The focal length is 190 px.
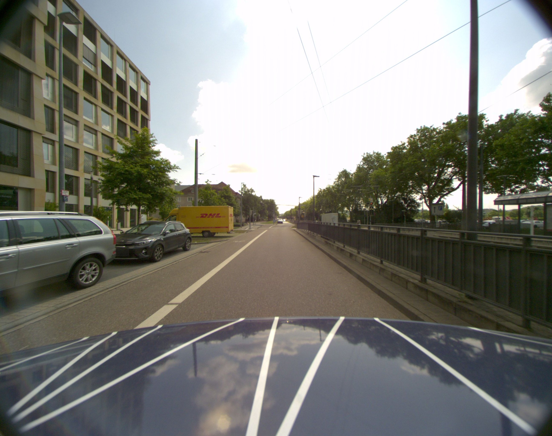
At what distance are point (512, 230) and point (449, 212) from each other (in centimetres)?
1811

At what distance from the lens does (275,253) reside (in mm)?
9566

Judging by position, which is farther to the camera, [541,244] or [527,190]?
[527,190]

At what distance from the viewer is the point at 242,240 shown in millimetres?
15834

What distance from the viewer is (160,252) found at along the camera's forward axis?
7.48 metres

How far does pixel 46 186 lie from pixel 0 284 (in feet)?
49.9

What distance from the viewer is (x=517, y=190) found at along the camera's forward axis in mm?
22896

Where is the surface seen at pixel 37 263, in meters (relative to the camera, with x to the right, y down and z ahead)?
(-4.45, 0.79, 3.60)

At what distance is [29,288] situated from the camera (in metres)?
3.51

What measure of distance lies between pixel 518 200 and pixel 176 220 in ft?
82.9

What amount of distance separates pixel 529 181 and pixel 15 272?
123ft

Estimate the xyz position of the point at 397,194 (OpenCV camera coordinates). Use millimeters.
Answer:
(25180, -5344, 40698)

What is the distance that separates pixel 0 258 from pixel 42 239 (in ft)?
7.27

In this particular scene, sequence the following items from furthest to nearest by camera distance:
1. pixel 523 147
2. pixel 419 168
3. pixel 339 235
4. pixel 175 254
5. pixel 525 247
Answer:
pixel 419 168, pixel 523 147, pixel 525 247, pixel 175 254, pixel 339 235

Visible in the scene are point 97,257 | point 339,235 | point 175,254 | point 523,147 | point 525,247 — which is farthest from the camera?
point 523,147

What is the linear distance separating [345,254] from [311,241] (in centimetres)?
613

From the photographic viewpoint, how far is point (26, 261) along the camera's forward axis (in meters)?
3.45

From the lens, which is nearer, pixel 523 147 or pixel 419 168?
pixel 523 147

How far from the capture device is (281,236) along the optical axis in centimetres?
1905

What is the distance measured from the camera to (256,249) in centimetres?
1077

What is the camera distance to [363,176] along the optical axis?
151ft

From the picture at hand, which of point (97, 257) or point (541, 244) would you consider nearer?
point (97, 257)

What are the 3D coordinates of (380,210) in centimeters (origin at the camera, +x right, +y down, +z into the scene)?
(2648, -249, 4987)
